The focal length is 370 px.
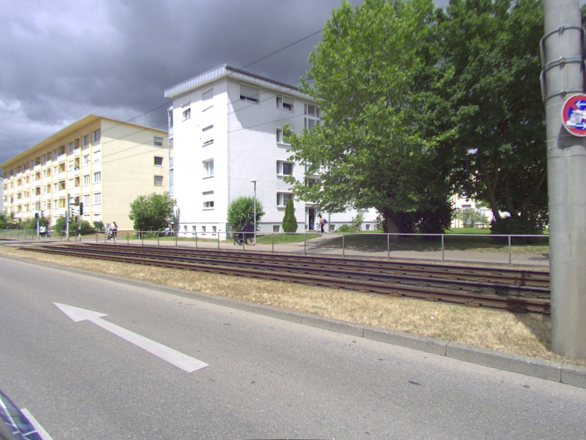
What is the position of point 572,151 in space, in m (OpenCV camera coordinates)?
(12.18, -2.90, 15.98)

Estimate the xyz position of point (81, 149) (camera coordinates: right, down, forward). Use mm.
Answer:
(-28874, -9303, 49729)

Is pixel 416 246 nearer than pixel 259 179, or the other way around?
pixel 416 246

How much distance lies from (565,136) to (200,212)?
24.9 m

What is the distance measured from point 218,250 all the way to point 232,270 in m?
9.25

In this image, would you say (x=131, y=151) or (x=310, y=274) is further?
(x=131, y=151)

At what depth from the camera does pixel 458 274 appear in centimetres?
988

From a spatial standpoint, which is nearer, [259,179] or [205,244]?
[205,244]

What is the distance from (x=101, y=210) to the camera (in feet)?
149

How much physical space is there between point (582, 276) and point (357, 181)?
9008 millimetres

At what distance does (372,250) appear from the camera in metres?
17.6

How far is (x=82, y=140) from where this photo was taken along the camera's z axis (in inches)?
1978

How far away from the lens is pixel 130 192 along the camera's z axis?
48.3 m

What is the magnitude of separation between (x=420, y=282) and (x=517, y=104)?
18.8 ft

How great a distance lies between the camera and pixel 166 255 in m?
18.9

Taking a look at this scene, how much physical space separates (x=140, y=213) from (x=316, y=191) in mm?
20519

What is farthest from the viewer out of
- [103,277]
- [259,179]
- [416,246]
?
[259,179]

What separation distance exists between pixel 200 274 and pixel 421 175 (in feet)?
38.5

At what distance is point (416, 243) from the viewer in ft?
60.7

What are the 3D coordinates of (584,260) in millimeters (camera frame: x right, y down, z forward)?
(9516, 1276, 11993)

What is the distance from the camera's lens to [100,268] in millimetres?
11831

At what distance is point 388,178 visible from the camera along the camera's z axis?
19643 mm

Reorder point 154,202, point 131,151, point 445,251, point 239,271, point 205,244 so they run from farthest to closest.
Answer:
point 131,151
point 154,202
point 205,244
point 445,251
point 239,271
